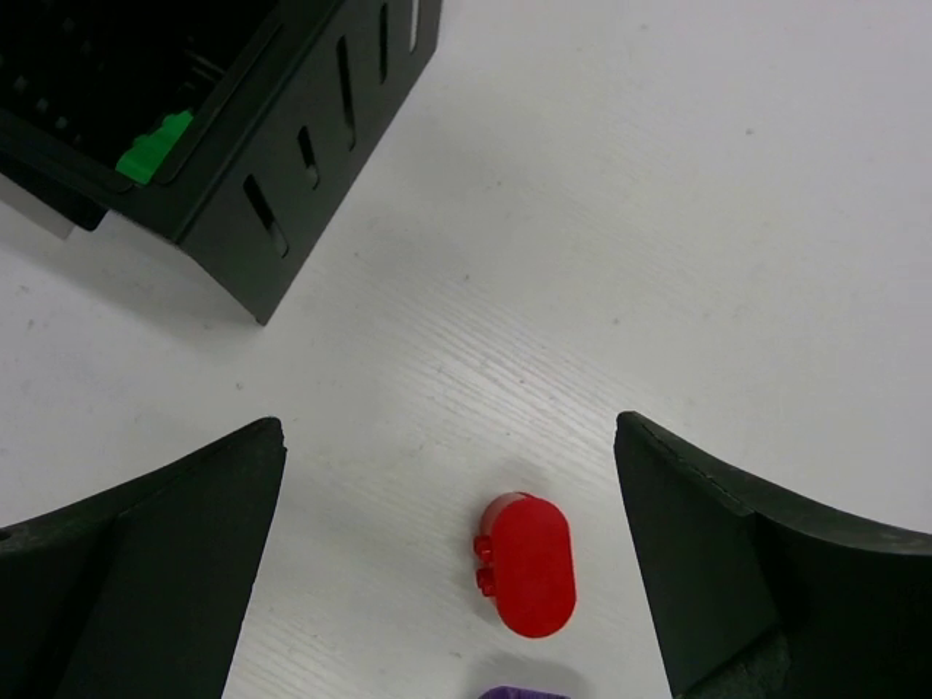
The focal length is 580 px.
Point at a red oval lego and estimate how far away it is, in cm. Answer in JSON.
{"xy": [527, 565], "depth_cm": 26.5}
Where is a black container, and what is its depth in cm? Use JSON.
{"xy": [306, 131], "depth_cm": 21.9}
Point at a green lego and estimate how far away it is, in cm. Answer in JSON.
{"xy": [153, 146], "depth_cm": 24.4}
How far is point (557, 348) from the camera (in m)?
0.316
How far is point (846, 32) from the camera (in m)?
0.378
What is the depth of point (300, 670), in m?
0.274
